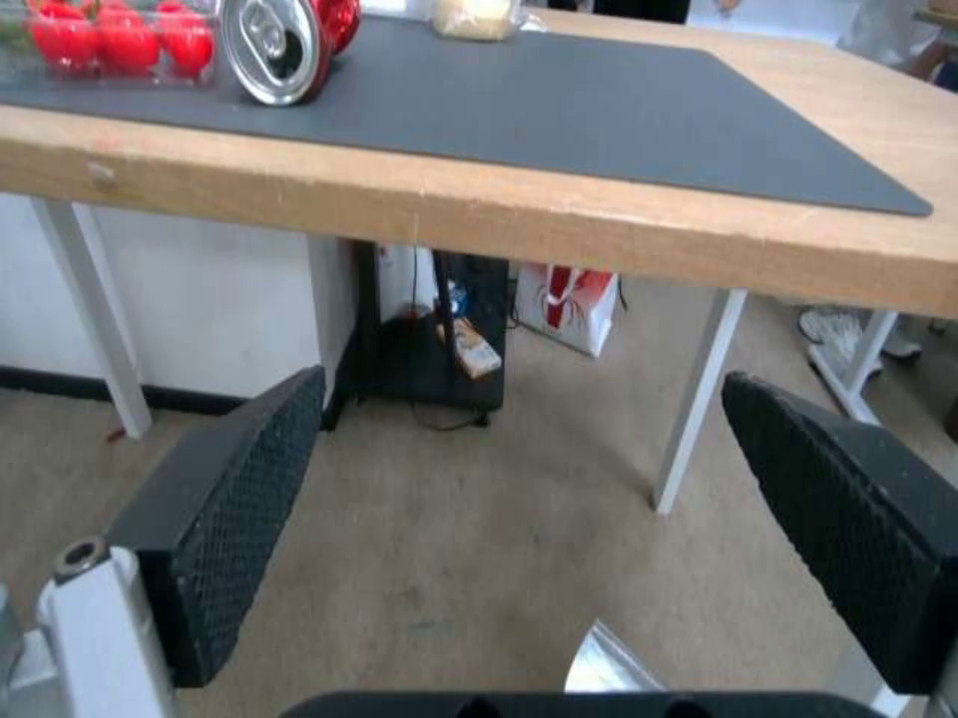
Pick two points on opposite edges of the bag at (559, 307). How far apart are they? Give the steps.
Physical size ≈ 29.0 cm
Opposite edges: (515, 300), (611, 316)
Size in the image = √((611 - 515)² + (316 - 300)²) = 97 px
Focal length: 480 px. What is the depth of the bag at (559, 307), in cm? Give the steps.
Distance from the camera = focal length · physical size / size in the image = 480 · 29.0 / 97 = 143.5 cm
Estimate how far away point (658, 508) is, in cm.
107.6
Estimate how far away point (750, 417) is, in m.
0.110
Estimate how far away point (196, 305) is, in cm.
102.8
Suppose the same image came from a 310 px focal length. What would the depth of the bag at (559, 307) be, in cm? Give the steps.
Distance from the camera = focal length · physical size / size in the image = 310 · 29.0 / 97 = 92.7 cm
